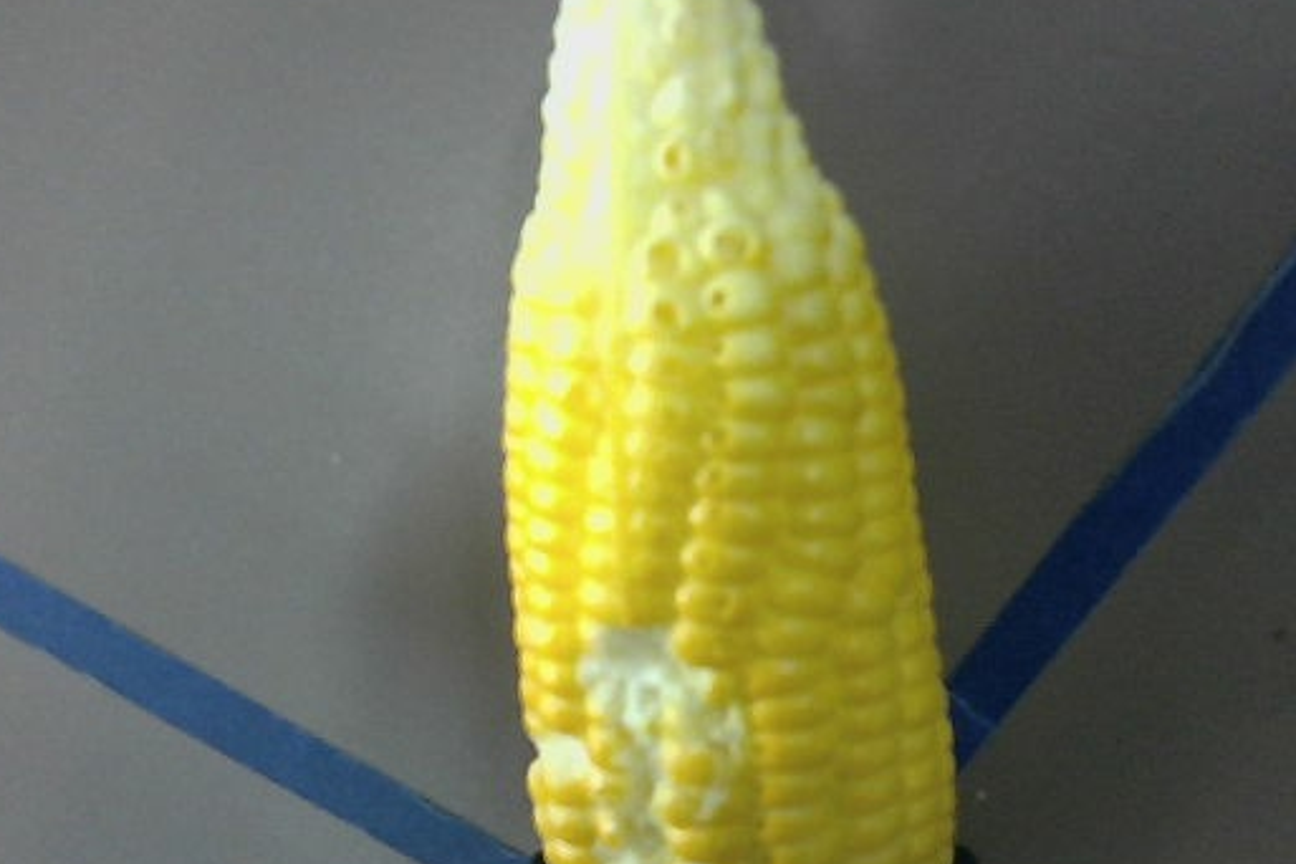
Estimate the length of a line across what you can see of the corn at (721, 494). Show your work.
Real size ≈ 4.0 cm
Opposite edges: (510, 515), (912, 477)
Size in the image = √((912 − 510)² + (515 − 477)²) = 404 px
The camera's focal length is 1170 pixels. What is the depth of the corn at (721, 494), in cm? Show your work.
Distance = focal length × real size ÷ size in the image = 1170 × 4.0 ÷ 404 = 11.6 cm
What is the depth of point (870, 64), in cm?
14.0
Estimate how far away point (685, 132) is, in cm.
10.6
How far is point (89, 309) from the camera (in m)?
0.151
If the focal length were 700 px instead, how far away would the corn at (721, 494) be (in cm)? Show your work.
Distance = focal length × real size ÷ size in the image = 700 × 4.0 ÷ 404 = 6.9 cm
